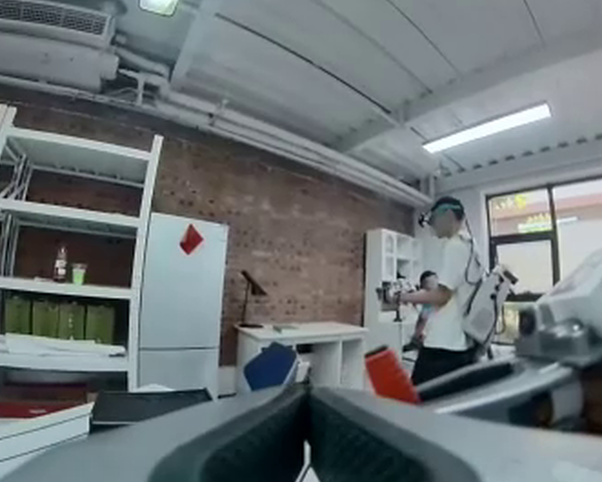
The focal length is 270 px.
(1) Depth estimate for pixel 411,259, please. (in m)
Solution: Approx. 3.705 m.
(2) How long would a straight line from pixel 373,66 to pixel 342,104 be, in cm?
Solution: Approx. 57.2 cm.
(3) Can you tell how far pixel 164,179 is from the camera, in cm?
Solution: Approx. 225.5 cm.
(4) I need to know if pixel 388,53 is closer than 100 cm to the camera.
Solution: Nope.
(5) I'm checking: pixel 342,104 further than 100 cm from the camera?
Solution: Yep.
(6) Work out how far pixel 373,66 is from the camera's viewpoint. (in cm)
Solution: Approx. 204.1 cm.
